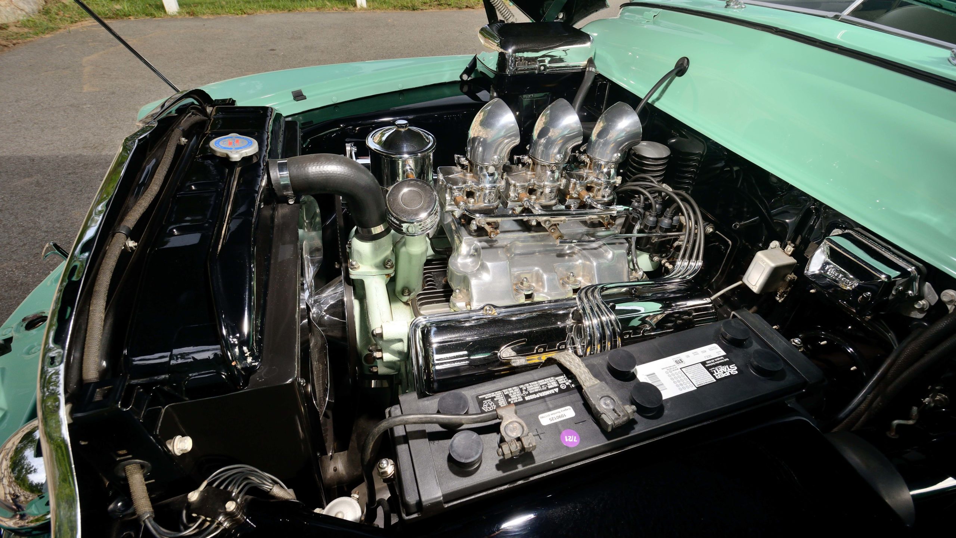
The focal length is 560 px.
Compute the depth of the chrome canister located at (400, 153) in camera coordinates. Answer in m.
about 0.95 m
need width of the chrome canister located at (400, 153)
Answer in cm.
about 11 cm
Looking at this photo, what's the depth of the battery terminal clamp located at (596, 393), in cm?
about 66 cm
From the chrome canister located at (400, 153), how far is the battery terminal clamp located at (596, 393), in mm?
about 521 mm
